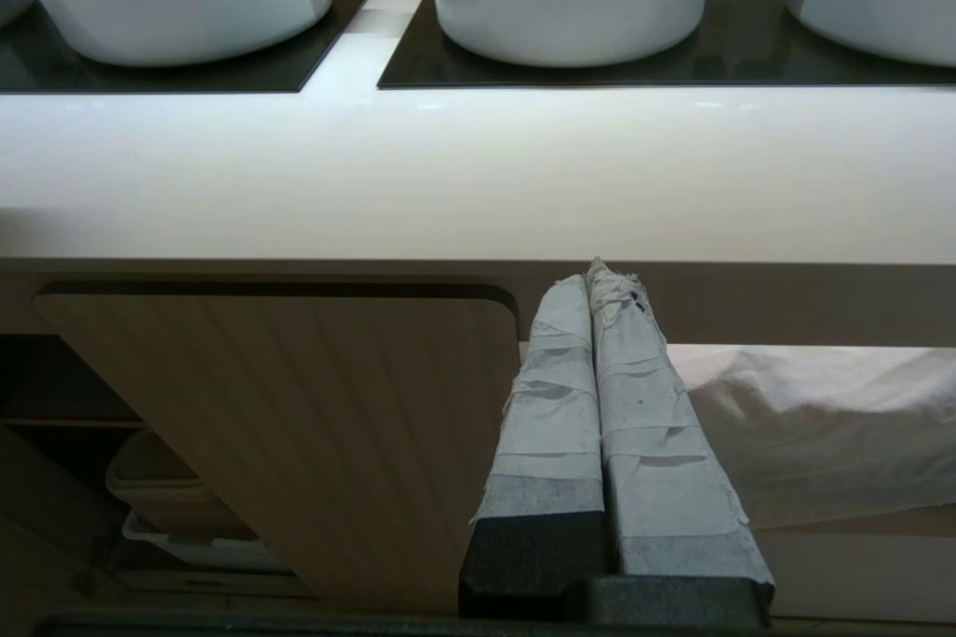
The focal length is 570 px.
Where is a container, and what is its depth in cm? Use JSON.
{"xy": [565, 34], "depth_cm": 54.9}
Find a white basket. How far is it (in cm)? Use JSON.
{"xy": [207, 551], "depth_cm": 95.2}
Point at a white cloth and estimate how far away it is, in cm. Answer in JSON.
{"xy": [856, 432], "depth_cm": 66.1}
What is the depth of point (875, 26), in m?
0.56
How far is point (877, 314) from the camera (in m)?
0.40
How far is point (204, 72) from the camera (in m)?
0.62
